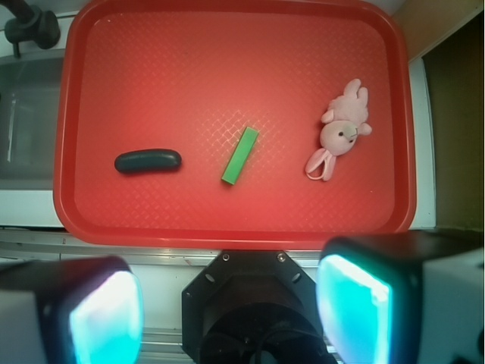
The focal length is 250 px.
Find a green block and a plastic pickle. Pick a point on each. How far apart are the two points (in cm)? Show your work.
Green block: at (239, 155), depth ≈ 25.5 cm
Plastic pickle: at (147, 161), depth ≈ 25.8 cm
Offset in the image plane ≈ 9.6 cm
Depth offset = 25.8 - 25.5 = 0.3 cm
Distance = √(offset in the image plane² + depth offset²) = √(9.6² + 0.3²) = 9.6 cm
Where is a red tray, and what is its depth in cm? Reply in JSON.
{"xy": [226, 233], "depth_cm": 27.3}
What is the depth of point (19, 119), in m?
0.281
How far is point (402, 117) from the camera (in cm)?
27.7
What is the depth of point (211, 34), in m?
0.287
